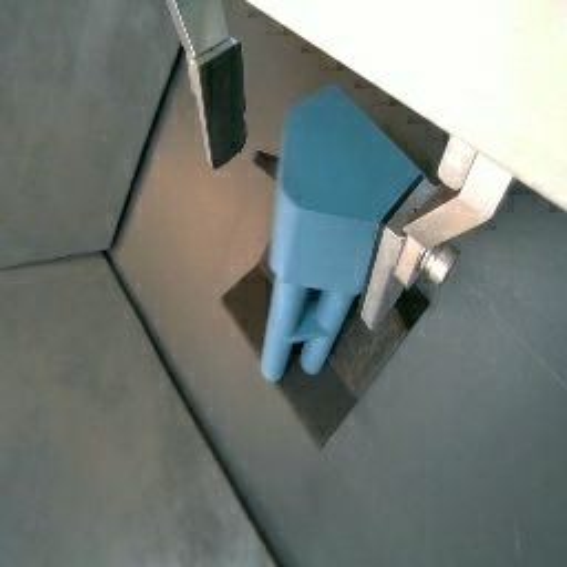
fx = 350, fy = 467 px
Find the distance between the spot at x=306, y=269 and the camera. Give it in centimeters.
15.8 cm
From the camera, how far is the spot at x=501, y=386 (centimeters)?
21.9 cm
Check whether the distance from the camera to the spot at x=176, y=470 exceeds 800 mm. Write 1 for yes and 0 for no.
0
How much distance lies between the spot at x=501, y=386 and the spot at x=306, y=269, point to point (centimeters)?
15.4 cm
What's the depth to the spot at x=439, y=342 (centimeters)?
23.7 cm
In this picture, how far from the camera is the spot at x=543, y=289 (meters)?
0.204 m
